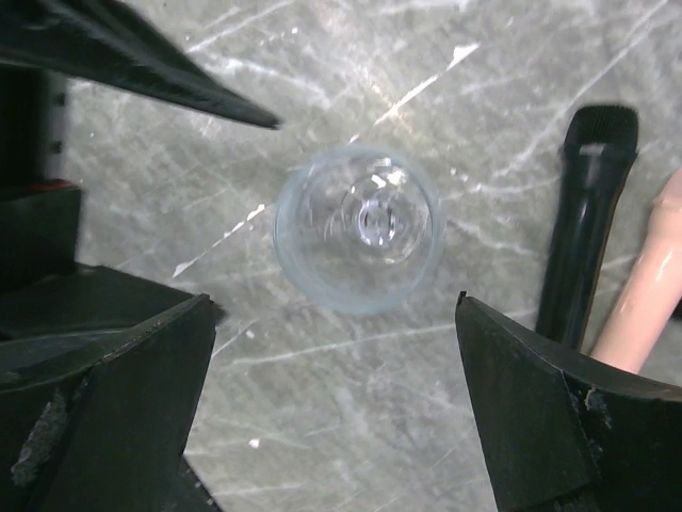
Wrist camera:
**How much more distant from the viewpoint is the spot at (463,496) than the spot at (612,210)? [inches] Format: JSON**
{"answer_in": 3.1}

**Which one is closer to the lens, the spot at (610,68) or the spot at (103,260), in this image? Format: JSON**
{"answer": "spot at (610,68)"}

**What's the distance to the spot at (198,217) from the camera position? [inches] Format: JSON**
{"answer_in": 14.8}

**What is the depth value of the spot at (222,266)? [inches] Format: JSON**
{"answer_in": 14.9}

